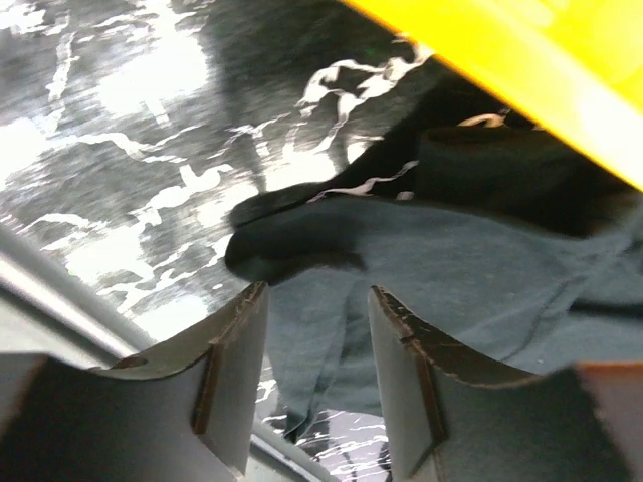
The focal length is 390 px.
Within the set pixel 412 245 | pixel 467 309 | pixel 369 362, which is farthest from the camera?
pixel 369 362

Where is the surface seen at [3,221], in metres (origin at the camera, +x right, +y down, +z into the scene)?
(-0.129, -0.009, 0.156)

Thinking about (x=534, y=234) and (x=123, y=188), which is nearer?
(x=534, y=234)

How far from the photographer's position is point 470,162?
135 mm

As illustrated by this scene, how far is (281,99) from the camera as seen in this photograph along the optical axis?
0.135 meters

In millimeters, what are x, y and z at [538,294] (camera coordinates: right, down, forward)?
(95, 22, 172)

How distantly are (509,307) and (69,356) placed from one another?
0.777 feet

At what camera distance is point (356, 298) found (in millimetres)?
194

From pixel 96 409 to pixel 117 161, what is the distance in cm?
12.1

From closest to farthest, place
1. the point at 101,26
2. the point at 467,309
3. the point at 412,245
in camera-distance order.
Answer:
the point at 101,26
the point at 412,245
the point at 467,309

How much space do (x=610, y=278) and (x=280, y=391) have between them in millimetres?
210

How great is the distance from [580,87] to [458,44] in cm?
2.8

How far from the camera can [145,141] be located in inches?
5.49

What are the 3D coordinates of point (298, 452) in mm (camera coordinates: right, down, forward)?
(-23, 197, 369)

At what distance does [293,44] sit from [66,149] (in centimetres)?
8.9

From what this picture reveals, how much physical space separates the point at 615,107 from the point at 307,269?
113 mm

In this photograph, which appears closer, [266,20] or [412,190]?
[266,20]

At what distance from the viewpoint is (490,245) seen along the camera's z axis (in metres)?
0.151

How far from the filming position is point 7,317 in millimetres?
194

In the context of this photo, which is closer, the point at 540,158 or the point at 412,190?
the point at 540,158

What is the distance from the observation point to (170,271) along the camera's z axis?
0.186m

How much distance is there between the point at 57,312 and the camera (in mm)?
201

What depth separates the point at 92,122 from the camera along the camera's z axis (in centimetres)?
13.3
